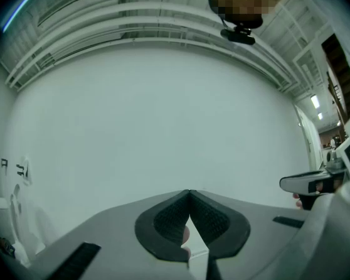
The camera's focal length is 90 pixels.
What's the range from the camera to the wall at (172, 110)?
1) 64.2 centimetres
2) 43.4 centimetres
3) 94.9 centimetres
1

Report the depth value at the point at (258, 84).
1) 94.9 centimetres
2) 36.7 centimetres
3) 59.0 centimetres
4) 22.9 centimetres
1

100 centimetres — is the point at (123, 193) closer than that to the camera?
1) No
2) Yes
2

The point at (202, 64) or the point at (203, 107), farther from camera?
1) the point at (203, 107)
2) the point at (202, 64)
2

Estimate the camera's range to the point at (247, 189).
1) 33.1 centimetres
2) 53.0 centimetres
2

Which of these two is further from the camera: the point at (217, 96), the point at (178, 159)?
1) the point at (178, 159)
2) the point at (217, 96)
2

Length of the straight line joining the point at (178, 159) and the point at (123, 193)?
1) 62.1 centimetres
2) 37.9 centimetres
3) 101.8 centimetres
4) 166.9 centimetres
2

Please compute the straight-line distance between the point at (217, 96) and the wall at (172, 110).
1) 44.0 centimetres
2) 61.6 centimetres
1

